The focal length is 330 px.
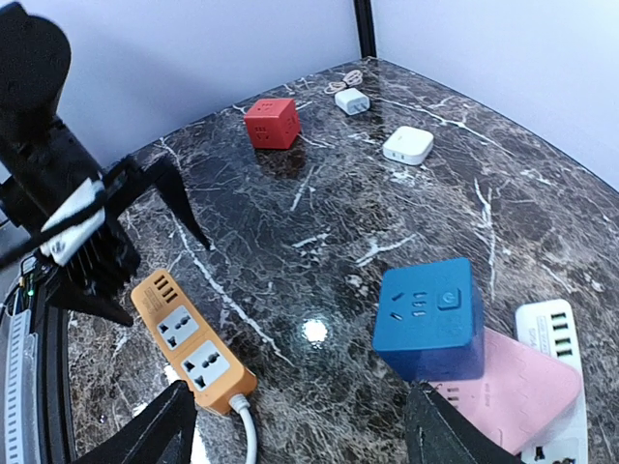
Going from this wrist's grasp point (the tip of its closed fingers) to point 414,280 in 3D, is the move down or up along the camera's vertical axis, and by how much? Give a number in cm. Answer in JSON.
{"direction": "up", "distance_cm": 2.2}

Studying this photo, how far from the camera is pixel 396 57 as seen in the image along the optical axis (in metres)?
0.67

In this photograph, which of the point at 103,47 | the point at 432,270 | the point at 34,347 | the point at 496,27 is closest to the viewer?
the point at 432,270

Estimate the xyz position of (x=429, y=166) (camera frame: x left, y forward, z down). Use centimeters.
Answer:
(-16.5, 39.6, -8.4)

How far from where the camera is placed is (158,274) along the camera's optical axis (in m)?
0.32

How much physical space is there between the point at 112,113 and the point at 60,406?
0.55 m

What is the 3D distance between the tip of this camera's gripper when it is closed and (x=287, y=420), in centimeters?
16.9

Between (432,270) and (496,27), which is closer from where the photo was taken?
(432,270)

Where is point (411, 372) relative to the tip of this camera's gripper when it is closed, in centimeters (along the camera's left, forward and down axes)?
(-7.1, 9.9, 3.8)

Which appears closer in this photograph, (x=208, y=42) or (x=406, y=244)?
(x=406, y=244)

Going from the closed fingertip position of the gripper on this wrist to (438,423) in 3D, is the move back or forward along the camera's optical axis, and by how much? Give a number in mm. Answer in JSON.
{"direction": "back", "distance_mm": 25}

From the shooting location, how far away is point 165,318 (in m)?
0.28

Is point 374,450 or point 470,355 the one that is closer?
point 470,355

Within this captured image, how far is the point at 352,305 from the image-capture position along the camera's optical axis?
0.958 ft

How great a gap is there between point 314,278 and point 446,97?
16.48 inches

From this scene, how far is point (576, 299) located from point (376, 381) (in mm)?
211

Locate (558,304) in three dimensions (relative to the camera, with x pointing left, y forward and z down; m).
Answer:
(-0.204, 0.203, 0.056)

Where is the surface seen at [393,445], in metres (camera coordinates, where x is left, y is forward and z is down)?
(-0.068, 0.204, 0.156)

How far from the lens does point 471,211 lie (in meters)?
0.33

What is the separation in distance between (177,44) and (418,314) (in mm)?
642

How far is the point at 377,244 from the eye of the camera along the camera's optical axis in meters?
0.33

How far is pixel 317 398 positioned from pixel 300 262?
5.53 inches

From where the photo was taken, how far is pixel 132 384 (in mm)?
272

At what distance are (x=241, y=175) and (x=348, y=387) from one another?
32.1 centimetres

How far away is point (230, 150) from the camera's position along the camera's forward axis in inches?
20.20

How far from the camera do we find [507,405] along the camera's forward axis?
6.29 inches

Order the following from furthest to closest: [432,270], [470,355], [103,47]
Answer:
[103,47] → [432,270] → [470,355]
